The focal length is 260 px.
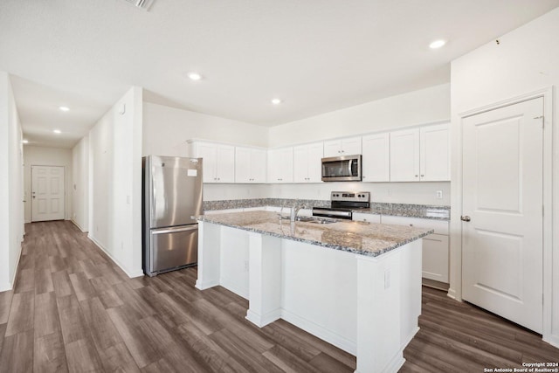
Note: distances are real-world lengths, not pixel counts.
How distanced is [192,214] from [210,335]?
7.44 feet

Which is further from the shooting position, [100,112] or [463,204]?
[100,112]

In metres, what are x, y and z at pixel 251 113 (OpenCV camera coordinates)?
(-0.54, -1.43, 5.11)

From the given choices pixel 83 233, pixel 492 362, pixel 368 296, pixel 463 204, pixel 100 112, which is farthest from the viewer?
pixel 83 233

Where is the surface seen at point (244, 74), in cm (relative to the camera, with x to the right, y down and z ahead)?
(-45, -142, 332)

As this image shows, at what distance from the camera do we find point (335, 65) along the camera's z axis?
3074mm

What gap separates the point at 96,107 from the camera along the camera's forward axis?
469 centimetres

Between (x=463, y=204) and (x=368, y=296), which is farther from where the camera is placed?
(x=463, y=204)

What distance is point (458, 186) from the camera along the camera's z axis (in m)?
2.88

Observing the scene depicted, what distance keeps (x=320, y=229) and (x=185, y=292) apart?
1.97 m

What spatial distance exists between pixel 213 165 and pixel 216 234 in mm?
1875

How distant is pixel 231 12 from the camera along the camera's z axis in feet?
7.00

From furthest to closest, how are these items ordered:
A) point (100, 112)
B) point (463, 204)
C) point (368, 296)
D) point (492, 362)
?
point (100, 112) → point (463, 204) → point (492, 362) → point (368, 296)

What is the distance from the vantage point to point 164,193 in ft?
12.8

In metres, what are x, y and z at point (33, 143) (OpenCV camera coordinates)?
(-7.73, -1.35, 8.25)

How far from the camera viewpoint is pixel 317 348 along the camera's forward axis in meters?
2.03

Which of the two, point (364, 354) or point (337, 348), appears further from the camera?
point (337, 348)

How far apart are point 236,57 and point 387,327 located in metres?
2.85

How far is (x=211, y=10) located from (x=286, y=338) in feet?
8.99

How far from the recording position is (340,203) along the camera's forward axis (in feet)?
16.0

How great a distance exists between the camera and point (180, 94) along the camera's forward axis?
4.01 m

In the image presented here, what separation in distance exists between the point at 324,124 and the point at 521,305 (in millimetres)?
3901

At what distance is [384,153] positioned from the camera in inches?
159
